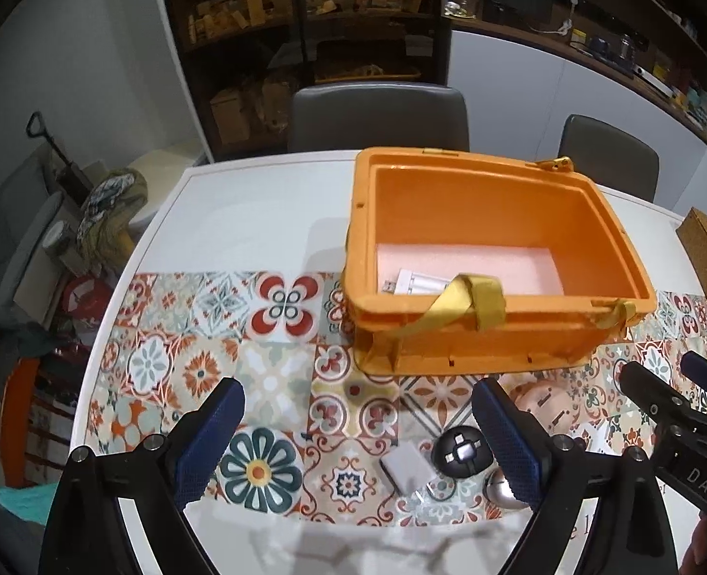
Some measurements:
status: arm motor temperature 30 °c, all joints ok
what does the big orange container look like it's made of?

it looks like it's made of plastic.

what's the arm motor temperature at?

the arm motor is at 30 °c.

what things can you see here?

orange bin, table, patterned tiles, chairs, white block, round black object, gripper fingers

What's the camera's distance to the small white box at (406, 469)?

Maybe 229 mm.

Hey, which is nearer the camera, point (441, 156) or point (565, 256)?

Point (441, 156), I think.

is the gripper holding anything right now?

no, nothing

